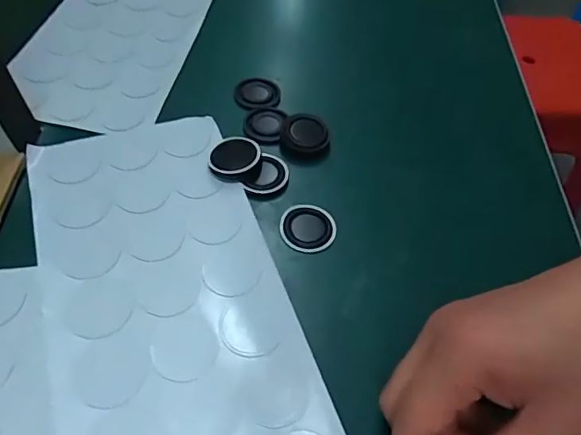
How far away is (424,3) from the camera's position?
725 mm

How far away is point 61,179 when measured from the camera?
34.6 cm

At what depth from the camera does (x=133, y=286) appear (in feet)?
0.990

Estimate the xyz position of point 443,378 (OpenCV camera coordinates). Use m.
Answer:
(0.067, 0.070, 0.211)

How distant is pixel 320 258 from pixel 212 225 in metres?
0.078

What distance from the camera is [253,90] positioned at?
0.414 m

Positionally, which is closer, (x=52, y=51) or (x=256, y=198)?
(x=256, y=198)

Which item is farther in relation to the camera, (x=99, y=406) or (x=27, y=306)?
(x=27, y=306)

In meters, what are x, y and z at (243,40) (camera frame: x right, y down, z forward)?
(-0.065, -0.246, 0.668)

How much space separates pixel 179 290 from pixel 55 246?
0.088 m

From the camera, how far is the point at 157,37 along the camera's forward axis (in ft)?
1.494

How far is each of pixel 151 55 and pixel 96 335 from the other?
0.863 feet

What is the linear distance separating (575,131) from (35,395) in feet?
2.830

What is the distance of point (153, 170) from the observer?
1.183 ft

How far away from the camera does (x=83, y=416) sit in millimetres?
256

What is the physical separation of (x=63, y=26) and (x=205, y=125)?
194 mm

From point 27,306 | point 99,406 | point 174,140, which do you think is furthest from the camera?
point 174,140

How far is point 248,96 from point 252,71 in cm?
30.9

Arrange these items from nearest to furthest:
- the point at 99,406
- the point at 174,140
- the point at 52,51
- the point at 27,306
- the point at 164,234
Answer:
the point at 99,406, the point at 27,306, the point at 164,234, the point at 174,140, the point at 52,51

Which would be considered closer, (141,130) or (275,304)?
(275,304)

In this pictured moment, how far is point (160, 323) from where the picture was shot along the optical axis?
0.288m

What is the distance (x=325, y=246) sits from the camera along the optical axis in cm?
32.8

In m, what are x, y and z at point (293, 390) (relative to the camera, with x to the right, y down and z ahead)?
(0.002, 0.096, 0.268)
